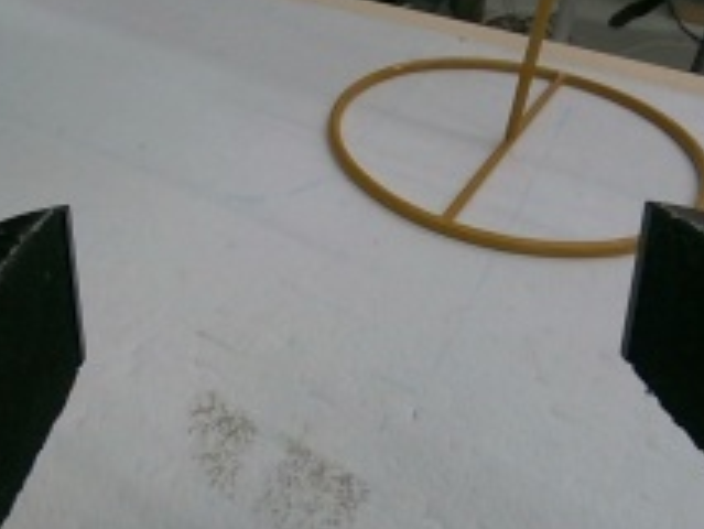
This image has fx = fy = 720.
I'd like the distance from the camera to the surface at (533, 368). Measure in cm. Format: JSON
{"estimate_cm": 20.6}
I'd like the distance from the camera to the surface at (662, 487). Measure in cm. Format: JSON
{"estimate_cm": 18.0}
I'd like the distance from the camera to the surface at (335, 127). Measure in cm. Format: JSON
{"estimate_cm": 29.7}
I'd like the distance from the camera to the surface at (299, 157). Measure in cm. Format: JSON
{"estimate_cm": 28.4}
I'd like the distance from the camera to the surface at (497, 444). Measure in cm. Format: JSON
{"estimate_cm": 18.5}
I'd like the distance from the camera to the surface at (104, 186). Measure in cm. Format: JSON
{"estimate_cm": 25.9}
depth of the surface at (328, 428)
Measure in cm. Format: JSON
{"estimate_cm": 18.4}
